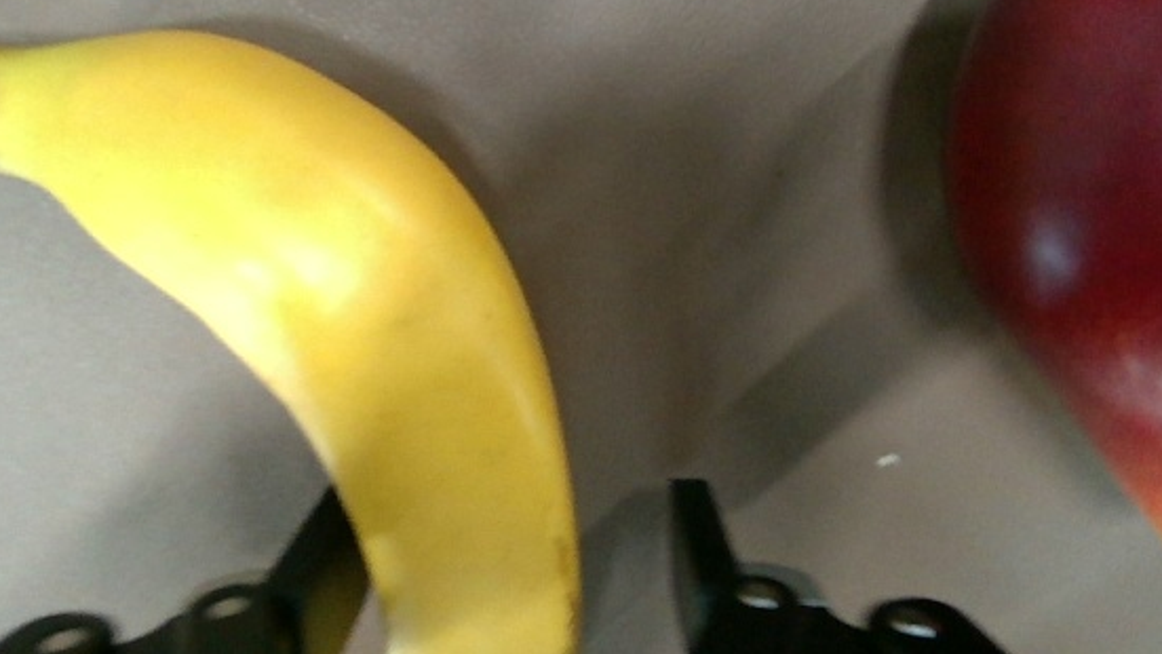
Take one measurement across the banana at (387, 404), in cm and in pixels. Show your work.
Real size ≈ 11.2 cm
Edges: (62, 43), (577, 615)
Size in the image = √((577 − 62)² + (615 − 43)²) = 770 px
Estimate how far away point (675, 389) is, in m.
0.150
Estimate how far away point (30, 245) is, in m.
0.131
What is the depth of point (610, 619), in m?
0.164
